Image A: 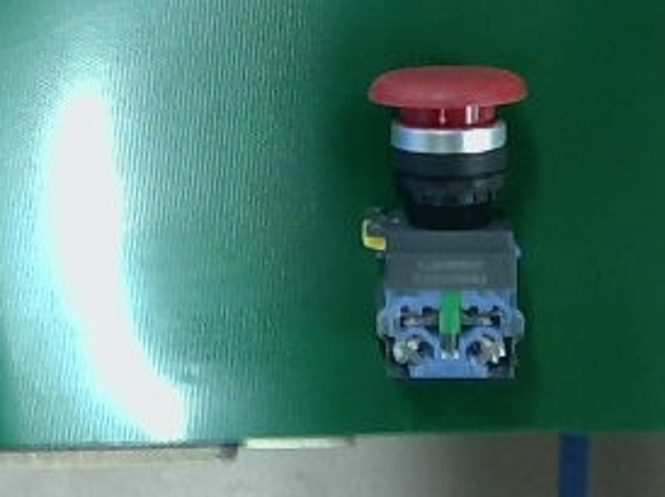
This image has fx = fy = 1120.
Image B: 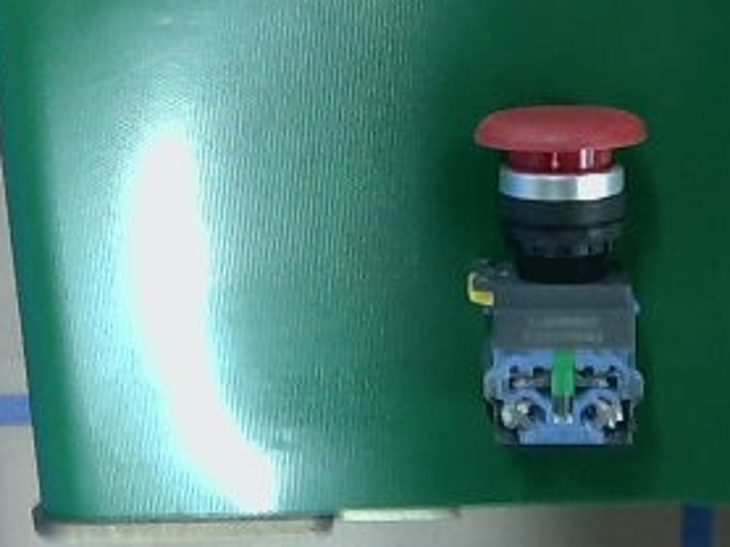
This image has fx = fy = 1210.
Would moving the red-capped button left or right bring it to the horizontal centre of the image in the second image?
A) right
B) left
B
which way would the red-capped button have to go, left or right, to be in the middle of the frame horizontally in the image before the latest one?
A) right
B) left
B
